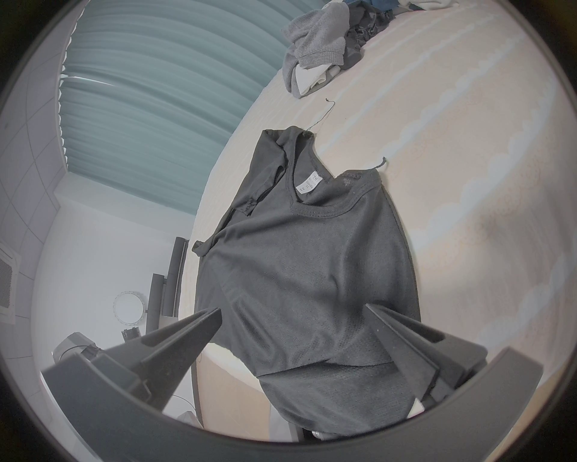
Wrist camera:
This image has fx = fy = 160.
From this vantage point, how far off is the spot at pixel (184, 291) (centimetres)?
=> 73.8 cm
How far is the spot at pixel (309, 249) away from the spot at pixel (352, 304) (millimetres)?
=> 66 mm
